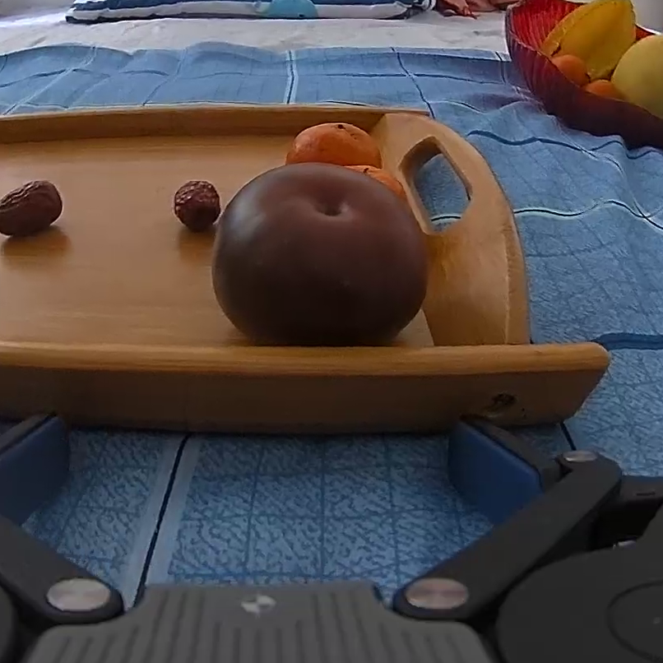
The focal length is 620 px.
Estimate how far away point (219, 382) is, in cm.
15.0
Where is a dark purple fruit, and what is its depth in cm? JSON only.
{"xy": [319, 257], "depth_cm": 15.9}
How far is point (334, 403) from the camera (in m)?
0.152
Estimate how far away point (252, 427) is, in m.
0.158
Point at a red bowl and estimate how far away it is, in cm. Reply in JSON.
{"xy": [530, 19], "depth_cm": 50.4}
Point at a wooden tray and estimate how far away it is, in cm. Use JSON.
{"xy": [95, 320], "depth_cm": 19.9}
